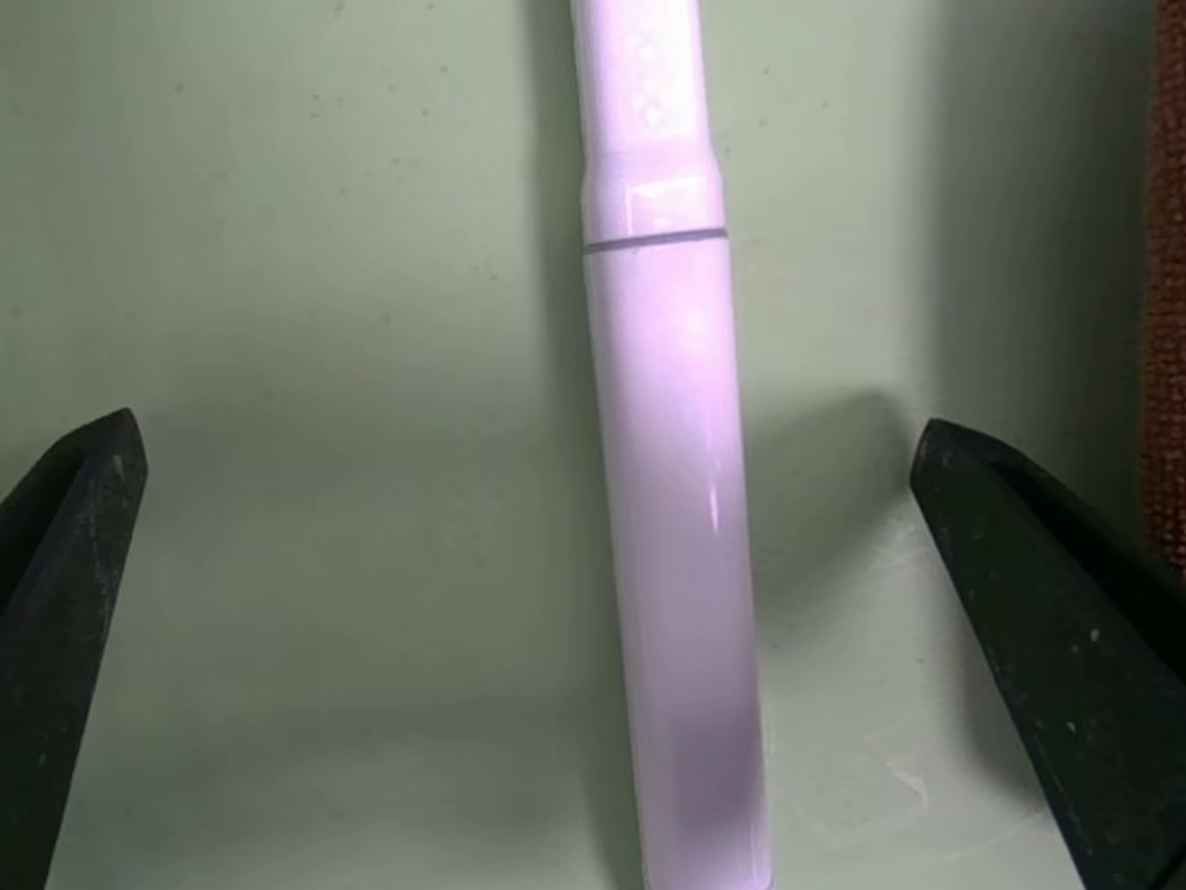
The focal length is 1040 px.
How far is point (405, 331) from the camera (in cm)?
13.3
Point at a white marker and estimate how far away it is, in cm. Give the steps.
Location: (659, 286)
Opposite edges: (606, 467), (741, 457)
Span in pixels = √((741 − 606)² + (467 − 457)²) = 135 px
Actual span ≈ 1.6 cm
Depth = focal length × actual span ÷ span in pixels = 1040 × 1.6 ÷ 135 = 12.3 cm
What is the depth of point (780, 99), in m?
0.13
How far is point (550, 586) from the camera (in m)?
0.14
